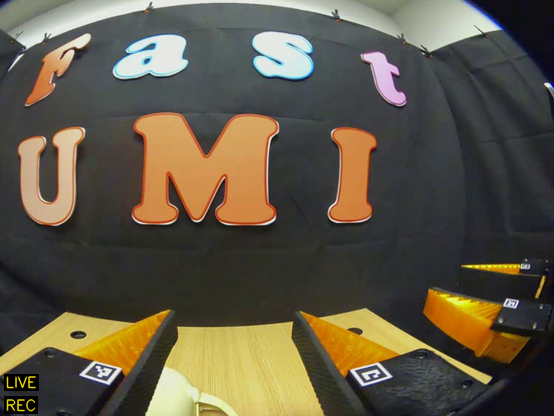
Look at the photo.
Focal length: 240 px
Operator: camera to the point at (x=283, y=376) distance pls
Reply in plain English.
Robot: Judging by eye, the point at (x=283, y=376) is 43.5 centimetres from the camera.
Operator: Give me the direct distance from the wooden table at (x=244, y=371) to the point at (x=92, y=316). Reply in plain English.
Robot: The distance of the wooden table at (x=244, y=371) from the point at (x=92, y=316) is about 59.9 centimetres.
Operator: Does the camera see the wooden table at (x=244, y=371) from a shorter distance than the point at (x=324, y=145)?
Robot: Yes
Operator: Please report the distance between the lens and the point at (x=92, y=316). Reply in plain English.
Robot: The point at (x=92, y=316) sits 55.8 centimetres from the camera.
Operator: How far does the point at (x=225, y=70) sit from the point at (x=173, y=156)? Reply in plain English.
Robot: The real-world distance between the point at (x=173, y=156) and the point at (x=225, y=70) is approximately 31.6 centimetres.
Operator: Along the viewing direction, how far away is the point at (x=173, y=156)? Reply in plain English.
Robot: Judging by eye, the point at (x=173, y=156) is 53.8 centimetres from the camera.
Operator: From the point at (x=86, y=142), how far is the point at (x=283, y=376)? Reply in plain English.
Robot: As the crow flies, the point at (x=86, y=142) to the point at (x=283, y=376) is 87.9 centimetres.
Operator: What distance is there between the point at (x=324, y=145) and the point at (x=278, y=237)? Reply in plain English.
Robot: Between the point at (x=324, y=145) and the point at (x=278, y=237), the distance is 32.1 centimetres.
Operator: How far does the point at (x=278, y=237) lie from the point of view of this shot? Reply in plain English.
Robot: The point at (x=278, y=237) has a depth from the camera of 65.9 centimetres.
